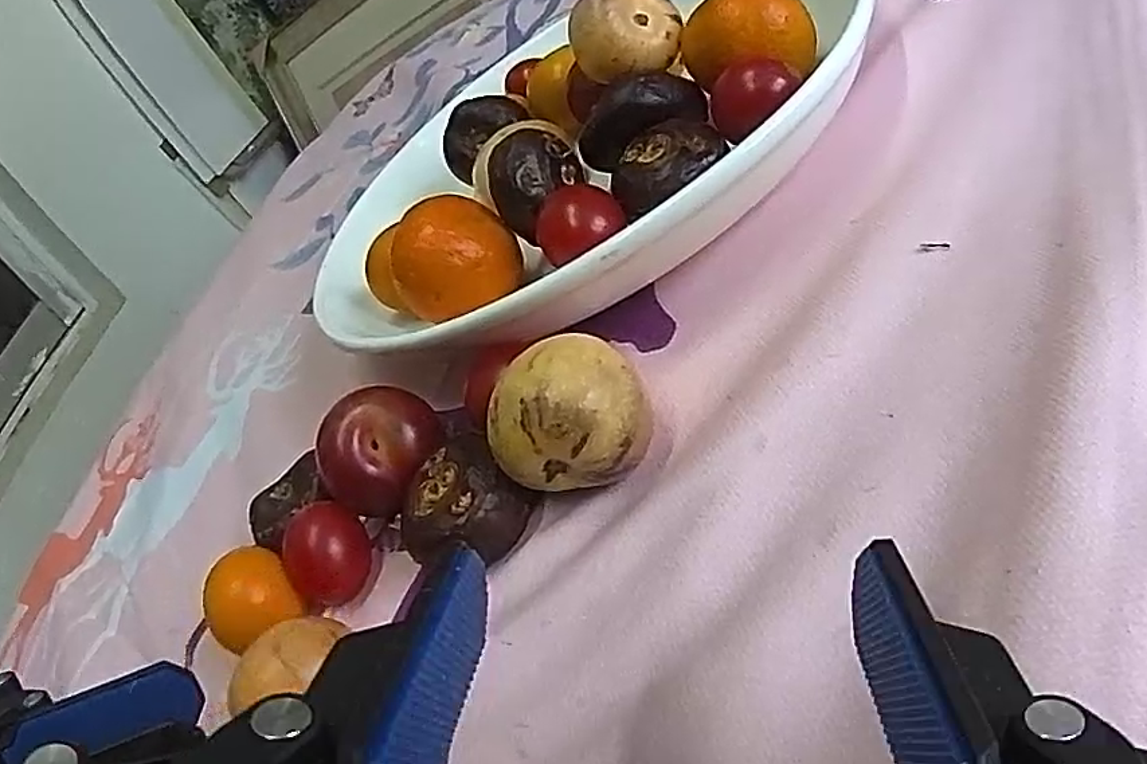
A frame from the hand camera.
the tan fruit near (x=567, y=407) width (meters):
0.040
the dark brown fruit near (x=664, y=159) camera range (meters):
0.248
